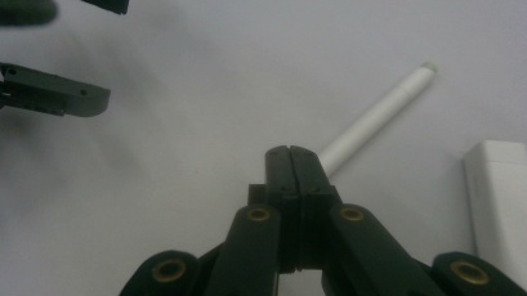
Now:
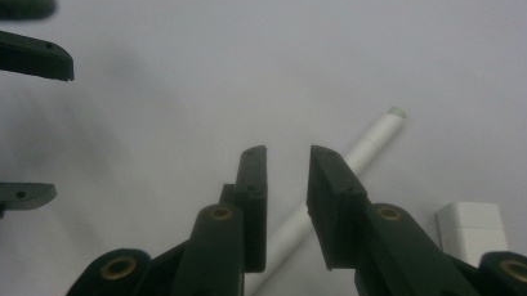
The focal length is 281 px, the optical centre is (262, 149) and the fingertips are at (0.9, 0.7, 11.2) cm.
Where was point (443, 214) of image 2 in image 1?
[471, 156]
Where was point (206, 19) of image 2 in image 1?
out of view
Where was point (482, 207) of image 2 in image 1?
[509, 147]
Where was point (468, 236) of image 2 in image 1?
[496, 169]
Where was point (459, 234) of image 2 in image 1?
[487, 168]
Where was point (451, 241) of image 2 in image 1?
[479, 177]
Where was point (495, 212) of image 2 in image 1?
[522, 151]
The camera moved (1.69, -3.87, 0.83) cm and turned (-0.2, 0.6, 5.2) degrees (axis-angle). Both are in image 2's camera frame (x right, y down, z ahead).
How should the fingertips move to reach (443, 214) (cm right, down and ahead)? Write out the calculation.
Match in image 1: (471, 156)
Lens distortion: small
Without the rotation = (471, 156) rotated by (0.2, -0.6, -5.2) degrees = (466, 136)
Disparity in y = 136 - 214 = -78 px
Pixels from centre = 136 - 149 = -13 px
Depth = (focal length * move down - pixels from centre * move ahead) / disparity = (281 * (-3.87) - (-13) * 0.83) / (-78) = (-1087.47 - (-10.79)) / (-78) = -1076.68 / (-78) = 13.8 cm
Right of the camera = (x - centre x) * depth / focal length = (443 - 262) * 13.8 / 281 = 8.9 cm
Down from the camera = (y - centre y) * depth / focal length = (214 - 149) * 13.8 / 281 = 3.2 cm
From the fingertips = (right, down, depth) - fingertips = (8.9, 3.2, 13.8) - (0.9, 0.7, 11.2) = (8.0, 2.5, 2.6) cm
Between the fingers? no
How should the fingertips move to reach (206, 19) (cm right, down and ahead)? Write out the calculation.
Match in image 1: out of view, so can't triangulate
Depth ≈ 22.6 cm
Right of the camera = (x - centre x) * depth / focal length = (206 - 262) * 22.6 / 281 = -4.5 cm
Down from the camera = (y - centre y) * depth / focal length = (19 - 149) * 22.6 / 281 = -10.5 cm
From the fingertips = (right, down, depth) - fingertips = (-4.5, -10.5, 22.6) - (0.9, 0.7, 11.2) = (-5.4, -11.2, 11.4) cm
Between the fingers? no
